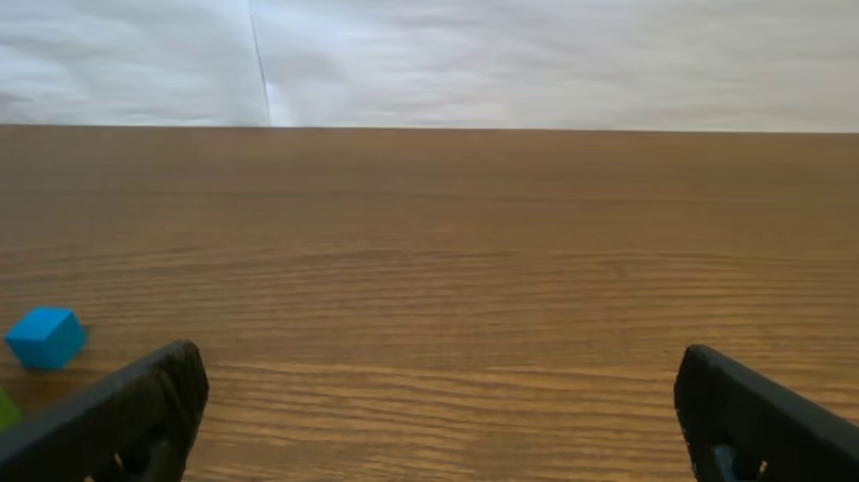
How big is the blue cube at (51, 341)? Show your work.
Real size ≈ 3.9 cm
Edge pixels: (25, 316), (70, 360)
Size in the image = √((70 − 25)² + (360 − 316)²) = 63 px
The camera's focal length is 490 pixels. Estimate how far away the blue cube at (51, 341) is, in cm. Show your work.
Distance = focal length × real size / size in the image = 490 × 3.9 / 63 = 30.3 cm
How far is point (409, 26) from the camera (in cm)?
56.6
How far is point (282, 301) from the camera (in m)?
0.366
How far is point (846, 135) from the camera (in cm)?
62.9
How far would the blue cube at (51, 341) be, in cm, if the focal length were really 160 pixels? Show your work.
Distance = focal length × real size / size in the image = 160 × 3.9 / 63 = 9.9 cm
